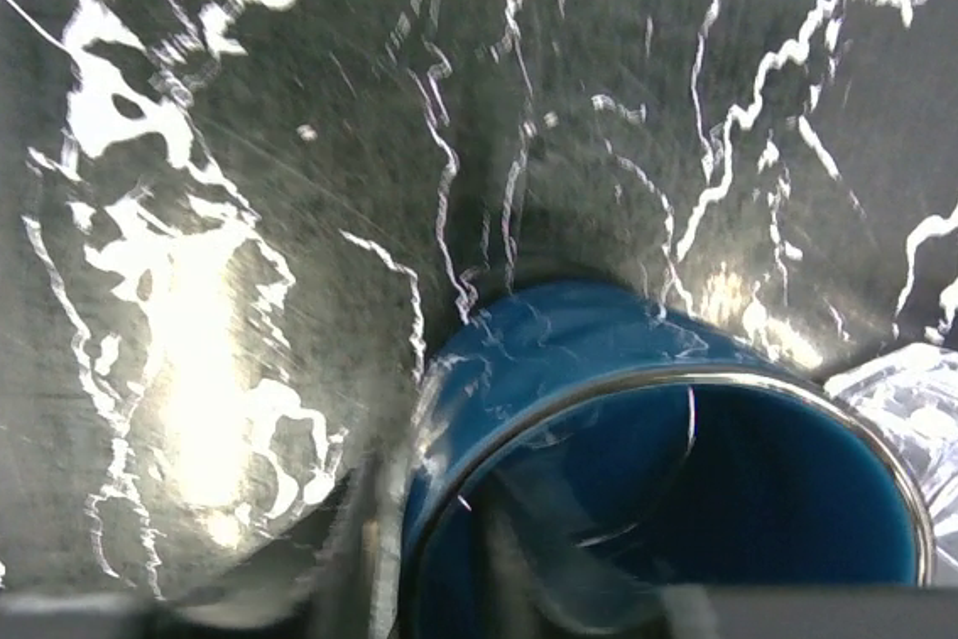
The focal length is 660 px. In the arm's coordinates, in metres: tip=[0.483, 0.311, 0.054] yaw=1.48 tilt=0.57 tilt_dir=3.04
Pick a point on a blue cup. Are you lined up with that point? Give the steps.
Blue cup: at (673, 458)
Where the gripper would land: (422, 477)
Error right in the image ≈ 0.067 m
Error up in the image ≈ -0.009 m, ignoring height (the point only appears above the landing spot because of the viewpoint)
Image right, in the arm's axes = (cos(yaw), sin(yaw)) = (cos(1.48), sin(1.48)) = (0.091, 0.996)
Image up, in the arm's axes = (-sin(yaw), cos(yaw)) = (-0.996, 0.091)
Move = error right × image right + error up × image up = 0.067 × (0.091, 0.996) + (-0.009) × (-0.996, 0.091) = (0.015, 0.066) m
New position = tip + move = (0.483, 0.311) + (0.015, 0.066) = (0.498, 0.377) m
Distance to move = √(0.015² + 0.066²) = 0.068 m
Lined up (within 0.02 m)? 0.068 ≥ 0.02, so no
